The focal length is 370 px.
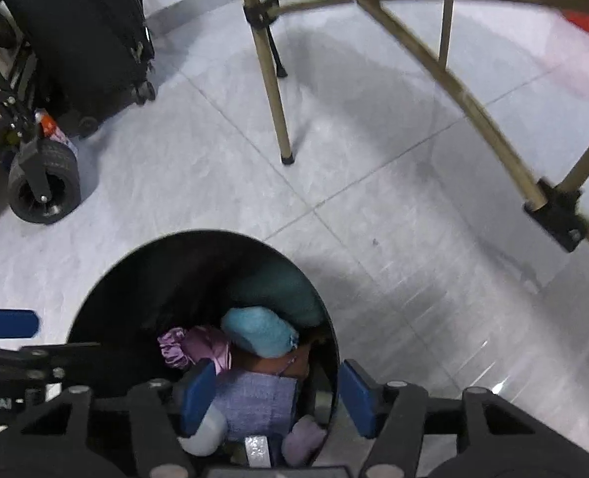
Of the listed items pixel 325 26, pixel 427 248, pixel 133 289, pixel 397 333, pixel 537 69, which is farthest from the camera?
pixel 325 26

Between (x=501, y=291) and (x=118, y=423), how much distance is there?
1.793ft

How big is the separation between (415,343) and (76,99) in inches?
35.00

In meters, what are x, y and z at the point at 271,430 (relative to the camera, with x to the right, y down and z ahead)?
(-0.025, 0.216, 0.377)

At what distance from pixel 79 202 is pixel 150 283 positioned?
54.1 centimetres

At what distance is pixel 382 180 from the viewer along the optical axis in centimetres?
61.5

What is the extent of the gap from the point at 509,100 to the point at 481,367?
1.943ft

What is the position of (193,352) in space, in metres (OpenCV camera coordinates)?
(-0.103, 0.114, 0.352)

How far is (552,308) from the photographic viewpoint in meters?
0.46

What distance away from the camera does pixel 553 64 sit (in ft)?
2.45

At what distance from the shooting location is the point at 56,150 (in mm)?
620

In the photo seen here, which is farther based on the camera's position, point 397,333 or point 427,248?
point 427,248

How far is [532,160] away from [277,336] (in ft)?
1.92

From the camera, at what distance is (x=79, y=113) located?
78.2cm

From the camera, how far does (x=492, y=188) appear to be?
57.7 centimetres

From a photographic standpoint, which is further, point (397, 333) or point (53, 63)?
point (53, 63)

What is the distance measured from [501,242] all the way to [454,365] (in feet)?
0.71

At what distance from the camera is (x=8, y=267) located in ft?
2.20

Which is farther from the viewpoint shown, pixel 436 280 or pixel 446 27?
pixel 446 27

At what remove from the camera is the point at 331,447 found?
0.42 m

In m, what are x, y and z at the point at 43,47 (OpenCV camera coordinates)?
(-0.533, -0.440, 0.582)

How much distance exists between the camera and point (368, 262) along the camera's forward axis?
54.4cm

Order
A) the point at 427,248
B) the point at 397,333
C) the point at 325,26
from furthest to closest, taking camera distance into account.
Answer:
1. the point at 325,26
2. the point at 427,248
3. the point at 397,333
